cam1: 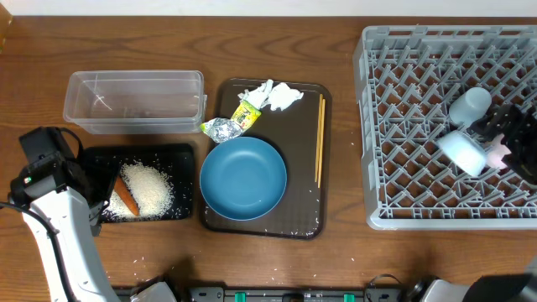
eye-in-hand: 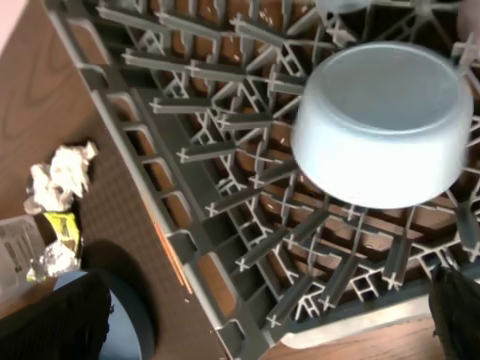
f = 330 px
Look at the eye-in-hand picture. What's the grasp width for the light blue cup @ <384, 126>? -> approximately 10.2 cm
